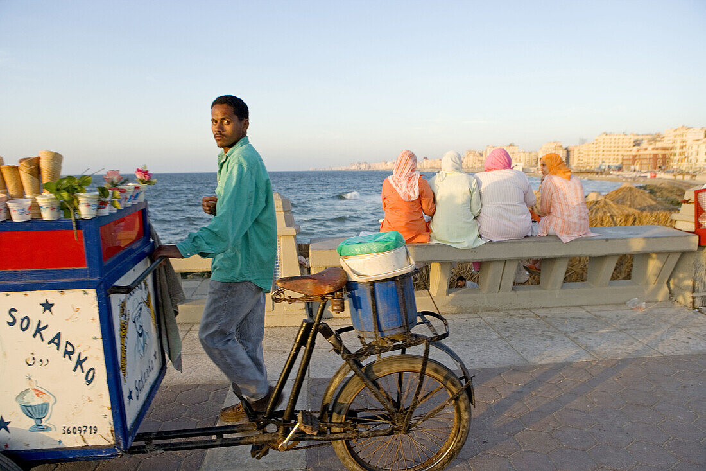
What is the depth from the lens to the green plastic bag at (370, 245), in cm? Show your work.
Edges: (336, 250), (404, 238)
Physical size across the line of sight ≈ 34.3 cm
Size in the image = √((404 − 336)² + (250 − 238)²) = 69 px
Focal length ≈ 470 px
Distance from the camera = focal length × physical size ÷ size in the image = 470 × 34.3 ÷ 69 = 233.6 cm
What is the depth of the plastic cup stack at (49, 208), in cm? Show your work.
Edges: (48, 193), (48, 220)
Physical size across the line of sight ≈ 11.5 cm
Size in the image = 220 − 193 = 27 px
Distance from the camera = focal length × physical size ÷ size in the image = 470 × 11.5 ÷ 27 = 200.2 cm
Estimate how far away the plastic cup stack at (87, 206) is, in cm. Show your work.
Edges: (87, 193), (87, 219)
Physical size across the line of sight ≈ 11.1 cm
Size in the image = 219 − 193 = 26 px
Distance from the camera = focal length × physical size ÷ size in the image = 470 × 11.1 ÷ 26 = 200.7 cm
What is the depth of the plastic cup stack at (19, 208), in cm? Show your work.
Edges: (6, 203), (31, 203)
Physical size across the line of sight ≈ 10.5 cm
Size in the image = 31 − 6 = 25 px
Distance from the camera = focal length × physical size ÷ size in the image = 470 × 10.5 ÷ 25 = 197.4 cm
